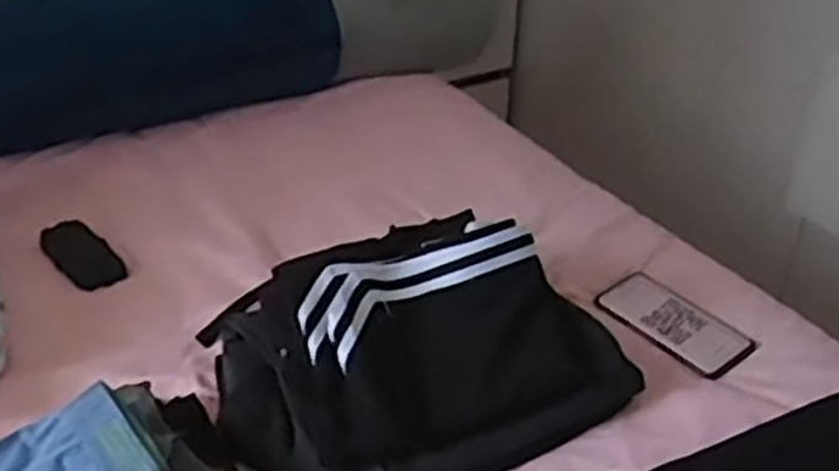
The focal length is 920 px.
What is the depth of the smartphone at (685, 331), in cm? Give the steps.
Edges: (612, 284), (738, 364)
True size across the view: about 15.4 cm
Apparent size = sqrt((738 - 612)^2 + (364 - 284)^2) = 149 px
Distance = focal length * true size / apparent size = 920 * 15.4 / 149 = 95.1 cm
